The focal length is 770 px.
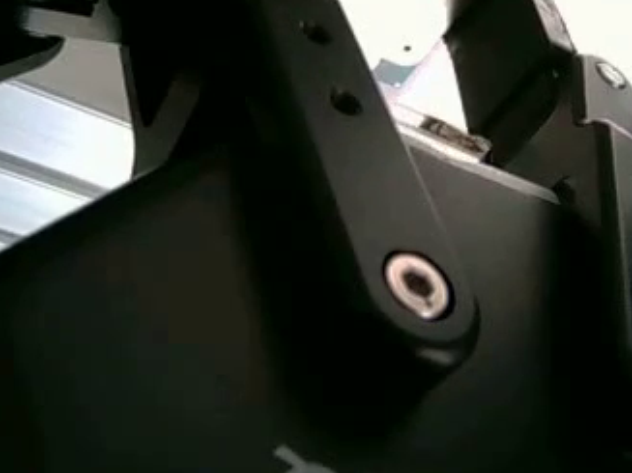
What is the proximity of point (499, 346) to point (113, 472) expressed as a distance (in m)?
0.041

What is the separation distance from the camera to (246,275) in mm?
75

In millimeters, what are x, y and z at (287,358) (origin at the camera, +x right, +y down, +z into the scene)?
(-3, 11, 71)

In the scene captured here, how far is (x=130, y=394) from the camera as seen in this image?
63mm

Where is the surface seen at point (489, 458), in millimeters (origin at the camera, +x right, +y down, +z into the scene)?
(16, 20, 73)

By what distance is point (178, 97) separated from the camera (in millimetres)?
108

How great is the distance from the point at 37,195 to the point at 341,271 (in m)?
0.218

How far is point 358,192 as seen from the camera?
76 millimetres

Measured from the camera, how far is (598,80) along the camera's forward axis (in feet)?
0.405

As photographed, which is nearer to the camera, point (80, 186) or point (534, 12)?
point (534, 12)

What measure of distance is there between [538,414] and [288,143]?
37mm

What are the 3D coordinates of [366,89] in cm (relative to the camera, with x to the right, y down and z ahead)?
(0.6, -1.7, 8.9)

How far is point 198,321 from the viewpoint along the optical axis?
0.229ft

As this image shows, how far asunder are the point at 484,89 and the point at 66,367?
0.364 feet

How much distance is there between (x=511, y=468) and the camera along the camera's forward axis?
73 mm

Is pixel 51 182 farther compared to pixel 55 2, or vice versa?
pixel 51 182

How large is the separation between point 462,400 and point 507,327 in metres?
0.012

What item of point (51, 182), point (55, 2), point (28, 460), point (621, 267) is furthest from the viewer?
point (51, 182)

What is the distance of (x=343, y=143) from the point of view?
80 millimetres

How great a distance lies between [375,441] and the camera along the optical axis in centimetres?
6.9

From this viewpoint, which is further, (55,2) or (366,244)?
(55,2)

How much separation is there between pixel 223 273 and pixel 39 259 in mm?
16

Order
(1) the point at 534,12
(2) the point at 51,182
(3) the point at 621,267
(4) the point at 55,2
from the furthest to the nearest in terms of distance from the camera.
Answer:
(2) the point at 51,182 > (1) the point at 534,12 > (4) the point at 55,2 > (3) the point at 621,267
